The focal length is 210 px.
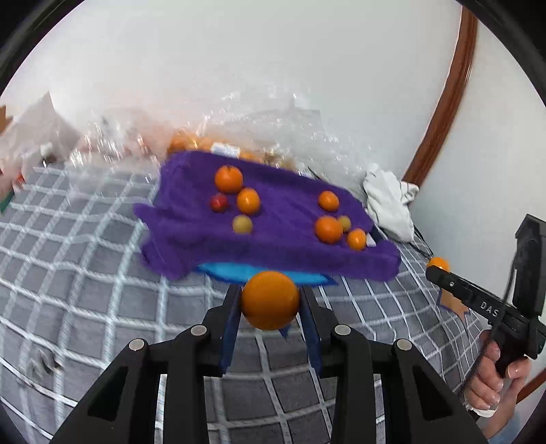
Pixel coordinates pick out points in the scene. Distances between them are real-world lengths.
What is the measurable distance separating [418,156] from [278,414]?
2.680ft

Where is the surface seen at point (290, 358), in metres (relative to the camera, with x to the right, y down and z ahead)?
(0.018, 0.103, 0.156)

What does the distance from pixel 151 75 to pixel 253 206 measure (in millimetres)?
403

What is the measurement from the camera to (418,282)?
0.298 meters

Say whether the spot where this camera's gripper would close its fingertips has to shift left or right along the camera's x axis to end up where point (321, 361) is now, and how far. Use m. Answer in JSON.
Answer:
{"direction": "right", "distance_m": 0.019}

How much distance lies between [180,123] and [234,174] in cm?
25.8

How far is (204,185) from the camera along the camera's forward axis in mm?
291

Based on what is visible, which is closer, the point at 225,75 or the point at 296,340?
the point at 296,340

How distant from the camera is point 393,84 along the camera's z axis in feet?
1.351

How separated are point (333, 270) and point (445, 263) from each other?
5.79 inches

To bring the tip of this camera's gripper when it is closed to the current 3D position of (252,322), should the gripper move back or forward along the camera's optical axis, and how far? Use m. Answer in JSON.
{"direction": "back", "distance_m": 0.021}

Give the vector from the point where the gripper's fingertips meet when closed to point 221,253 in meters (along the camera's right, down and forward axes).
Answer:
(-0.046, -0.019, 0.066)

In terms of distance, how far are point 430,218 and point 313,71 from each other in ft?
1.935

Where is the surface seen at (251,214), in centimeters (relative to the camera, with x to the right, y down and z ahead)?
(-2.5, -3.0, 28.0)

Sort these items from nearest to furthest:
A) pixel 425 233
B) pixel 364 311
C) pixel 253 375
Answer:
pixel 253 375 → pixel 364 311 → pixel 425 233

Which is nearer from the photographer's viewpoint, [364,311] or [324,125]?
[364,311]

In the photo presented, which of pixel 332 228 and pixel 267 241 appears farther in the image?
pixel 332 228

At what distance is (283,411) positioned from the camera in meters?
0.116

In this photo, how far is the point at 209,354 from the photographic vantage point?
6.8cm

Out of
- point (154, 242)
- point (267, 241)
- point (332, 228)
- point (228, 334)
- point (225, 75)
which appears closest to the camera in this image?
point (228, 334)

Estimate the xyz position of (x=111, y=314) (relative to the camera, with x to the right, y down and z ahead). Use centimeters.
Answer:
(-12.7, 6.1, 12.3)

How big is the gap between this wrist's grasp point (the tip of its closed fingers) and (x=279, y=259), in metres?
0.089

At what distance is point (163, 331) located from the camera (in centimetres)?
13.5

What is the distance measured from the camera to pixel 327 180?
443 mm

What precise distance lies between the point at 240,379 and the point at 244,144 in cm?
42.5

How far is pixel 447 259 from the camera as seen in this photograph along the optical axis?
48.8 centimetres

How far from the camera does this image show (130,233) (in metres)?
0.190
